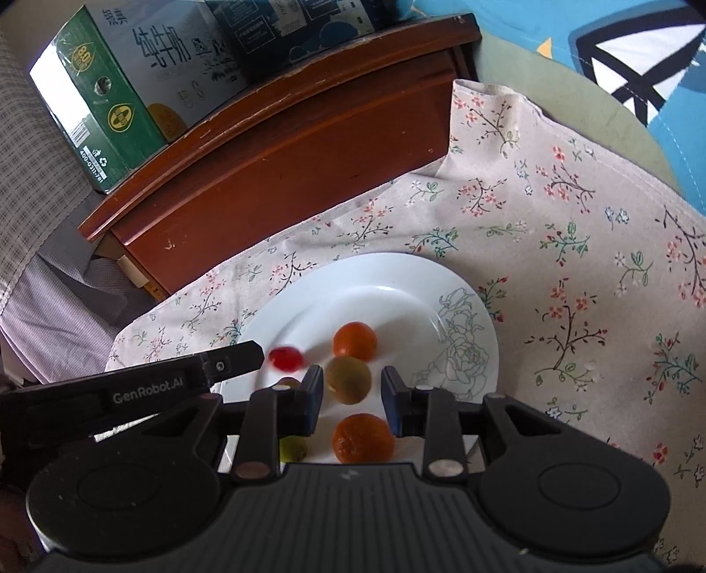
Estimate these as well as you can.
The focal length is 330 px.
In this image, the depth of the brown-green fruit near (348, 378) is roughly 19 centimetres.
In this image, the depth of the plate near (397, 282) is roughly 25 centimetres.
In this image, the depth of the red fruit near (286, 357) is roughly 24 centimetres.
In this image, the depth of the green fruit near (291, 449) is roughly 18 centimetres.
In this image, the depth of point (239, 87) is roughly 43 centimetres.
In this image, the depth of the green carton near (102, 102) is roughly 21 centimetres.
